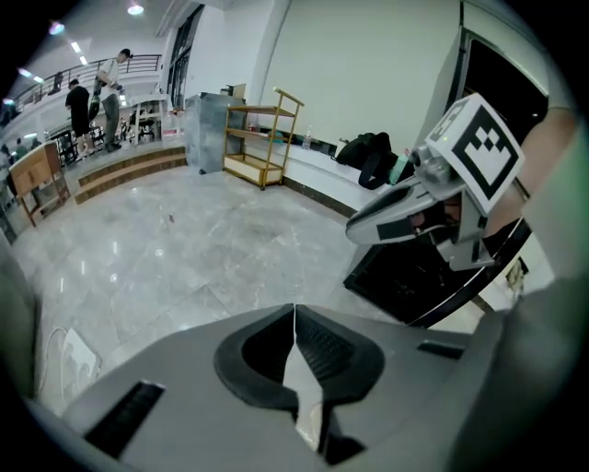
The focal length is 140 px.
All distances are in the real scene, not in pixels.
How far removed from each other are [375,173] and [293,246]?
84.0cm

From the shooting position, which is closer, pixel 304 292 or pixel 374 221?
pixel 374 221

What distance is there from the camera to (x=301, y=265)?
673 millimetres

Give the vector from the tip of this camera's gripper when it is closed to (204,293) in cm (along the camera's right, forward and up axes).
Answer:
(-35.0, 35.0, -17.0)

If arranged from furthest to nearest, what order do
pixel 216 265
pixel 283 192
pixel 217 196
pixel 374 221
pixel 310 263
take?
pixel 283 192
pixel 217 196
pixel 310 263
pixel 216 265
pixel 374 221

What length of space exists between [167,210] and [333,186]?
1.306 m

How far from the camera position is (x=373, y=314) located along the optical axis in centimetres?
53.6

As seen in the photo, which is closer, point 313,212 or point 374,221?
point 374,221

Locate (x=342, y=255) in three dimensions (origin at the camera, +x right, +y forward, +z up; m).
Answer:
(0.290, 0.794, -0.120)

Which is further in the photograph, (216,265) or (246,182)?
(246,182)

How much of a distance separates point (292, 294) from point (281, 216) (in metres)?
0.583

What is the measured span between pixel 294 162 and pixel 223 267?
3.741ft

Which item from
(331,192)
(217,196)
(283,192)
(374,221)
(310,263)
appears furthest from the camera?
(283,192)

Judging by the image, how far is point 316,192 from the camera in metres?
1.268

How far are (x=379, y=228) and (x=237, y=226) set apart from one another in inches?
31.41

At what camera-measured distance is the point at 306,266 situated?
678mm

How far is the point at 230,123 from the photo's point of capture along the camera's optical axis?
1.206 metres

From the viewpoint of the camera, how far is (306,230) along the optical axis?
0.903 m

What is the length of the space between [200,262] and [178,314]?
0.246 metres

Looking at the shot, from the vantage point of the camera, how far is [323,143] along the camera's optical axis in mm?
1232

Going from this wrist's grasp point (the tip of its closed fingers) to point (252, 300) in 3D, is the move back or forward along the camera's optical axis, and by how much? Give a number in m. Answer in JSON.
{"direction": "forward", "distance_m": 0.381}

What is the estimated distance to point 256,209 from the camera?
97.5 centimetres

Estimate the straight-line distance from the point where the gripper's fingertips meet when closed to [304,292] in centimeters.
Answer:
49.6

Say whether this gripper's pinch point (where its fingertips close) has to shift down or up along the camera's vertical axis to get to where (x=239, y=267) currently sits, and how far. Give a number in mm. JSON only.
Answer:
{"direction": "down", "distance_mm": 90}

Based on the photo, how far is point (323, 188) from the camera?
1206mm

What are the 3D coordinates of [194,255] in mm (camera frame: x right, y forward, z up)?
(-467, 572, -96)

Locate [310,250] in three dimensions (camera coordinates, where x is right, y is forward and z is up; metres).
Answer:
(0.094, 0.772, -0.083)
